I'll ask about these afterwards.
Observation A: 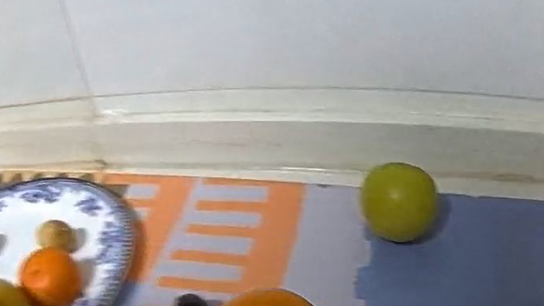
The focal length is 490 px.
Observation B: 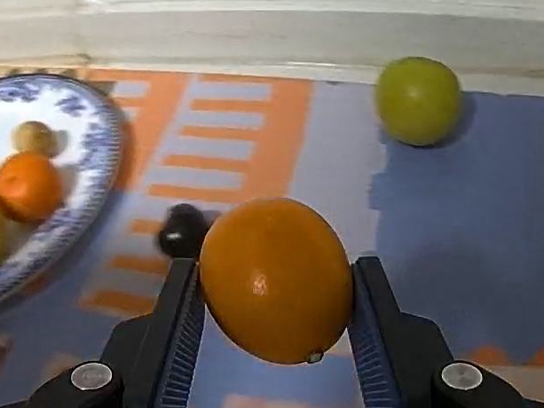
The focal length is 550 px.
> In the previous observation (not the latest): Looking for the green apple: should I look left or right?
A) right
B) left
A
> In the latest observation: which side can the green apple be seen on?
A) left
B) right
B
